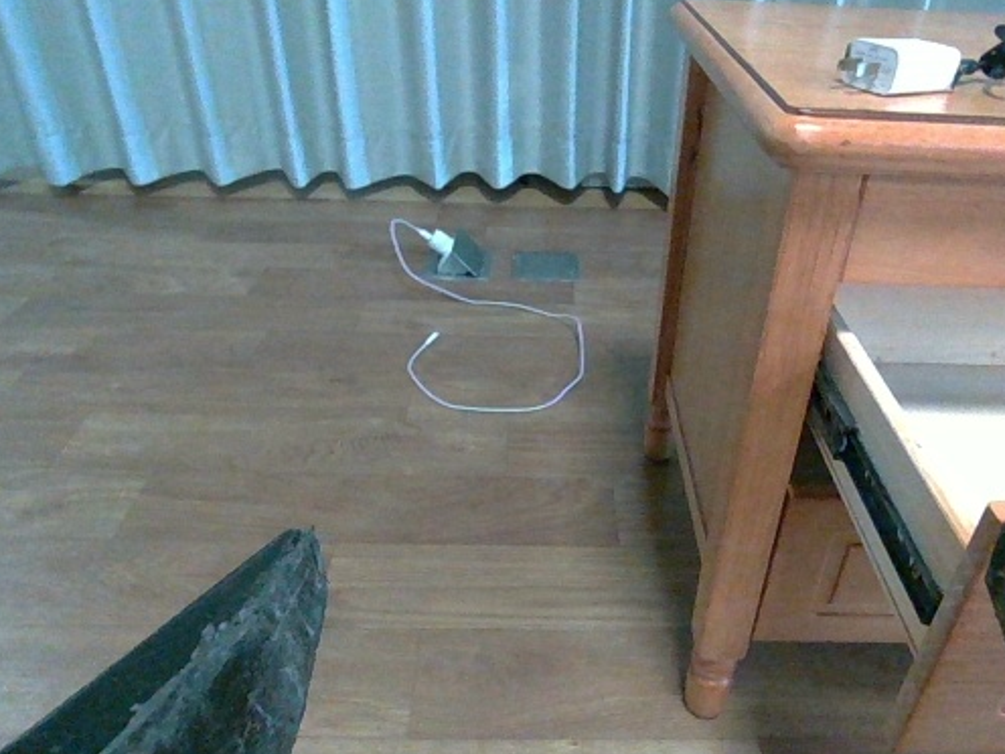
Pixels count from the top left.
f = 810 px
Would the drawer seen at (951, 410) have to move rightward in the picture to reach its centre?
no
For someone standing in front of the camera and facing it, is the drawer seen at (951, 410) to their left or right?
left
